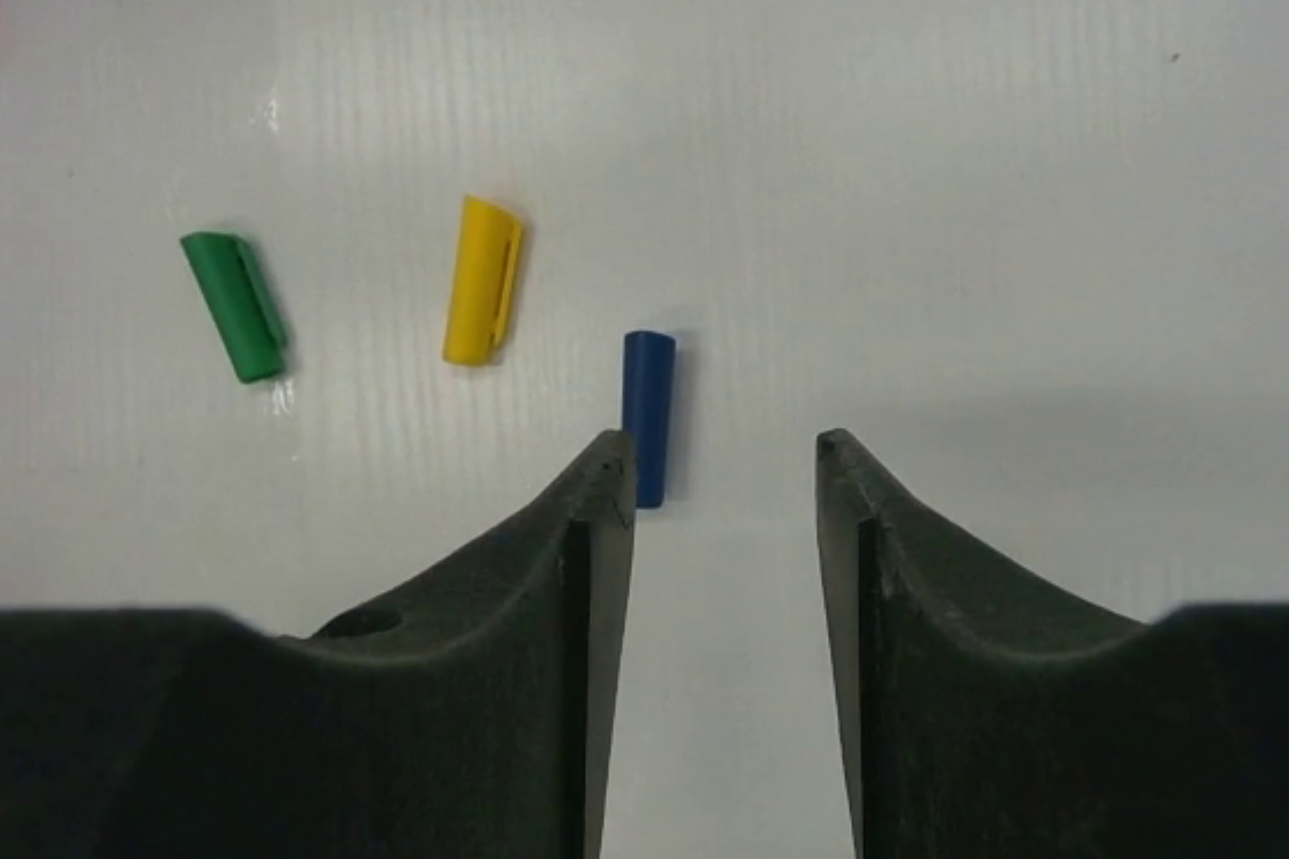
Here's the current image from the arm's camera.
Which way should I push the yellow cap at (491,235) to get it closer to the green cap at (223,260): left or right, from the camera's view?
1: left 2: right
Answer:
1
If I put my fingers on the right side of the green cap at (223,260), from the camera's view, are they between the green cap at (223,260) and the yellow cap at (491,235)?
1: yes 2: no
Answer:
1
